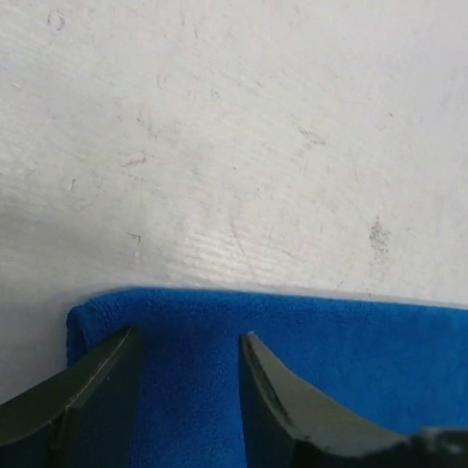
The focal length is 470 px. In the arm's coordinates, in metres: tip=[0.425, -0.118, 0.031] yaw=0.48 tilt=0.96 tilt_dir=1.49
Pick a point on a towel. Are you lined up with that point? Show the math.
Towel: at (412, 366)
Spot straight below the gripper: (165, 334)
Error right in the picture ≈ 0.156 m
Error up in the picture ≈ -0.038 m
Picture right, in the arm's axes = (cos(yaw), sin(yaw)) = (cos(0.48), sin(0.48)) = (0.887, 0.462)
Picture up, in the arm's axes = (-sin(yaw), cos(yaw)) = (-0.462, 0.887)
Move = error right × picture right + error up × picture up = 0.156 × (0.887, 0.462) + (-0.038) × (-0.462, 0.887) = (0.156, 0.038) m
Target = tip + move = (0.425, -0.118) + (0.156, 0.038) = (0.581, -0.080) m
Length of the move = √(0.156² + 0.038²) = 0.161 m
Lined up (within 0.02 m)? 0.161 ≥ 0.02, so no
